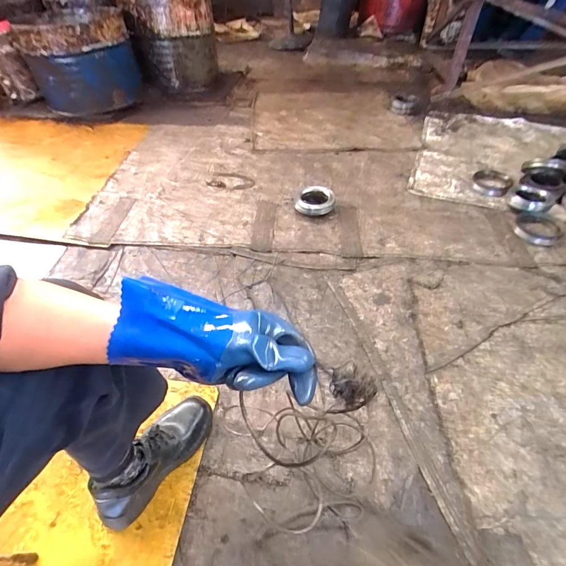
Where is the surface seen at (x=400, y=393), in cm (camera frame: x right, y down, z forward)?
(27.7, 26.1, 81.7)

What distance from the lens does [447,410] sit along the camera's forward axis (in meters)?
0.79

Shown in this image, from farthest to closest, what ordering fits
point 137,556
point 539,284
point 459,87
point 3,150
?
point 459,87 > point 3,150 > point 539,284 > point 137,556

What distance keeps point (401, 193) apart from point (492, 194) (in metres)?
0.36

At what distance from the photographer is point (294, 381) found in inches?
13.30

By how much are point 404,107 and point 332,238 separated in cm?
116.1

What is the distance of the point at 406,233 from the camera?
1.21 metres

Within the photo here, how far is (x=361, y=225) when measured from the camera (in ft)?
4.02

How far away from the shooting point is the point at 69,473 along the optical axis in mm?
701

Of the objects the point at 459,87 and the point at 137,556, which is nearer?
the point at 137,556

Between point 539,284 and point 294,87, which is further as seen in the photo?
point 294,87

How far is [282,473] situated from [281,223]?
0.81 metres

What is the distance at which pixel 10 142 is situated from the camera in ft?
5.83

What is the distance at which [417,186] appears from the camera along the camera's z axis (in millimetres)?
1390

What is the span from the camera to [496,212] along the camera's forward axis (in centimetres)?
128.1

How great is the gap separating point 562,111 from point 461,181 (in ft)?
3.65

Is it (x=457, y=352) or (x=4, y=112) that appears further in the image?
(x=4, y=112)

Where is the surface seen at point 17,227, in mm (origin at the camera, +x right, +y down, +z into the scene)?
(-941, -195, 1224)

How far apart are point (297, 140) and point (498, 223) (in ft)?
3.09

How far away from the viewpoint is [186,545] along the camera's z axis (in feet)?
2.05

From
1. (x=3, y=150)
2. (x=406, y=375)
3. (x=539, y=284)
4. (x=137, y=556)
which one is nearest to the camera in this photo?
(x=137, y=556)

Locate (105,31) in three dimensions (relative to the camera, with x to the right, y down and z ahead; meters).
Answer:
(-0.939, -1.332, 1.834)

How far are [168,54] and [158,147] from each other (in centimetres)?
79.7
